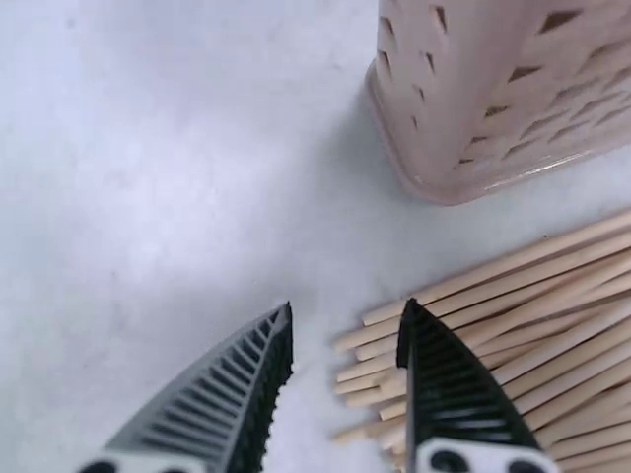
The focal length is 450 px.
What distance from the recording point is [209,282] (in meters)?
0.18

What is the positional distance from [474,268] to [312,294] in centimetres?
6.3

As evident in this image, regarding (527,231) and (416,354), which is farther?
(527,231)

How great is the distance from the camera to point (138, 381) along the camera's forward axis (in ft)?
0.60

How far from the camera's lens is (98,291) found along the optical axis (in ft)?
0.62

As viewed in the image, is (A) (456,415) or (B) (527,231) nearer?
(A) (456,415)

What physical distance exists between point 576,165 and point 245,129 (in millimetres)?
130

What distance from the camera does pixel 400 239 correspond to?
17.6 cm

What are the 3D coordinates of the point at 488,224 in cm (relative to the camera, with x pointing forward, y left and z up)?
(17.2, -7.0, 0.3)

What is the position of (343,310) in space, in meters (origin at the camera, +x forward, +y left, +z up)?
(0.176, -0.015, -0.031)

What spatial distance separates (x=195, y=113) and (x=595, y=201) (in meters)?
0.16

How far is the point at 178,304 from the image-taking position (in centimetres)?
18.5

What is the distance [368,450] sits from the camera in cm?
17.1

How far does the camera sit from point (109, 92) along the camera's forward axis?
197 mm

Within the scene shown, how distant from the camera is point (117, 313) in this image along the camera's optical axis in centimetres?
18.7

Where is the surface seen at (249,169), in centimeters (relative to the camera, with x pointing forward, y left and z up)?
(18.6, 2.3, 2.6)

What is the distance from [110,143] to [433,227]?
140 millimetres

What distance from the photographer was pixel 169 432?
8.7cm

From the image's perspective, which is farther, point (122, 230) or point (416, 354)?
point (122, 230)

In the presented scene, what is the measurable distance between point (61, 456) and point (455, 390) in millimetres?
171

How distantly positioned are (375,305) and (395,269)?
0.02 metres
